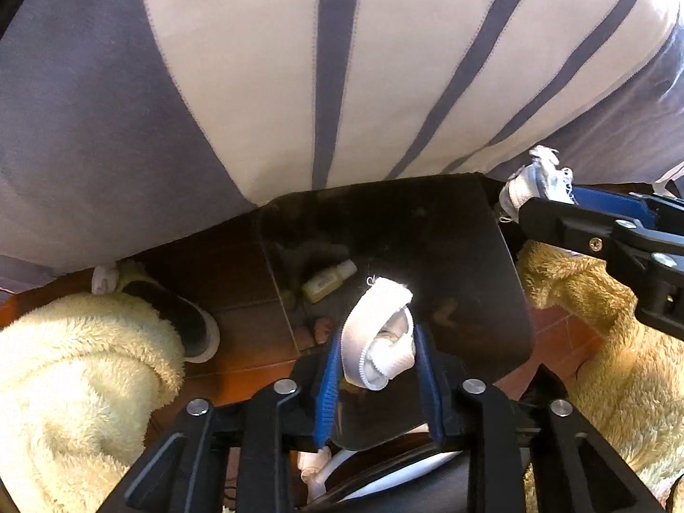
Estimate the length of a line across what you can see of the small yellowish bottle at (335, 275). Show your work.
Actual size ≈ 4.1 cm
Opposite edges: (305, 296), (354, 263)
Size in pixels = √((354 − 305)² + (296 − 263)²) = 59 px
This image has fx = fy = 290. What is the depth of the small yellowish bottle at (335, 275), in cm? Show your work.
Depth = focal length × actual size / size in pixels = 290 × 4.1 / 59 = 20.2 cm
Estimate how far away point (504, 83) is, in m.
0.102
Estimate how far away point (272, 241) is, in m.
0.192
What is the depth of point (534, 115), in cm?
13.2
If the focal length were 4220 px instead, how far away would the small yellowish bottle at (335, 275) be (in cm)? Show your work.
Depth = focal length × actual size / size in pixels = 4220 × 4.1 / 59 = 293.3 cm
